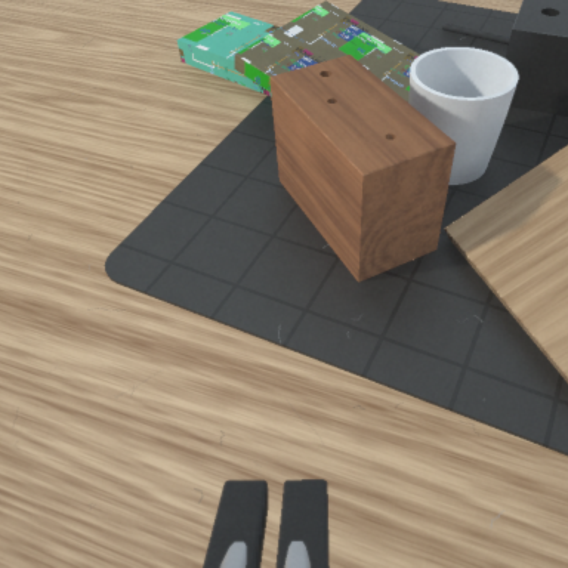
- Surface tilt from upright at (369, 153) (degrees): 90°
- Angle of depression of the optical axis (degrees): 48°
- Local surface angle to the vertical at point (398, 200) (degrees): 0°
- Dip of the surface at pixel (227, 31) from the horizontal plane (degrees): 0°
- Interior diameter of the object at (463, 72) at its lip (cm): 5.1 centimetres
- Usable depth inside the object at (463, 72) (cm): 5.3 centimetres
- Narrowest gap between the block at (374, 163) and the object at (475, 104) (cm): 2.2 centimetres
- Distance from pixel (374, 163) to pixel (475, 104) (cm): 8.3 centimetres
